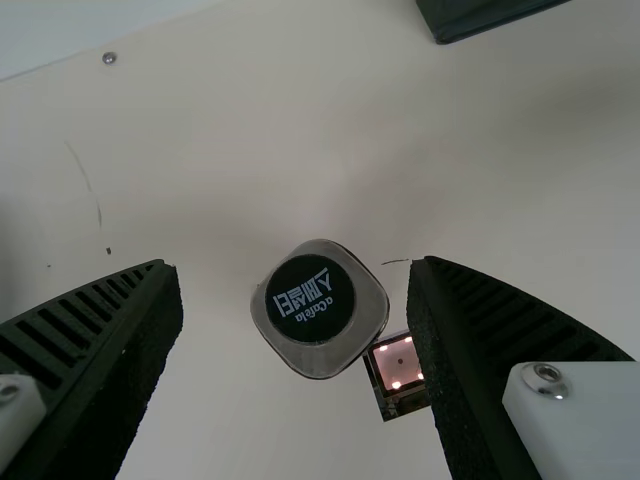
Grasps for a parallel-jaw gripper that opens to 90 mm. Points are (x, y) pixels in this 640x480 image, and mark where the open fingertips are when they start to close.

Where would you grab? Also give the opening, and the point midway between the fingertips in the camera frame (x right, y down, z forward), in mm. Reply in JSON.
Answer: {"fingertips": [[261, 367], [385, 262]], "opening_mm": 79, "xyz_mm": [2, 39, 192]}

